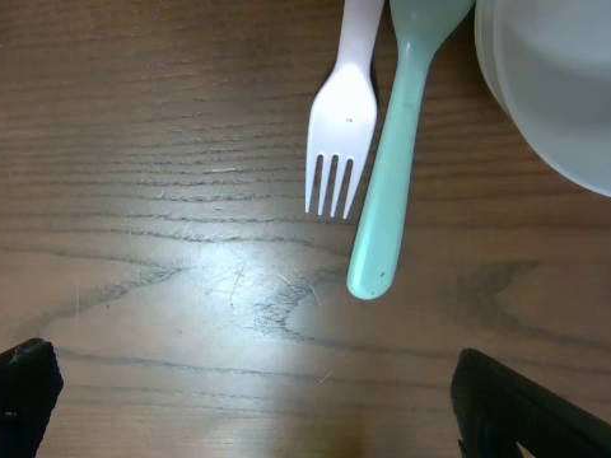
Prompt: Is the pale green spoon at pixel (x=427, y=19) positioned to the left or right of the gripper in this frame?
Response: Looks like right.

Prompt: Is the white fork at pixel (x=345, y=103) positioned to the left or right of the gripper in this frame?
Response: Looks like right.

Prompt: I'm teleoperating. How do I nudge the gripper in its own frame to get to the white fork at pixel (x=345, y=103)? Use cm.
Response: In the gripper frame, the offset from the fingertips to the white fork at pixel (x=345, y=103) is 3.6 centimeters to the right, 4.9 centimeters up and 9.0 centimeters forward.

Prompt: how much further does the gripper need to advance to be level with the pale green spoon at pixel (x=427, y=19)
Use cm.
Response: Approx. 9.0 centimeters.

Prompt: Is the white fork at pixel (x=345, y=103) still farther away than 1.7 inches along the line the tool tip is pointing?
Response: Yes.

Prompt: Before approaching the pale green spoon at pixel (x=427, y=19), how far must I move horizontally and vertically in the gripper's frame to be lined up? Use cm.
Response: Shift 6.2 centimeters to the right and 7.8 centimeters up.

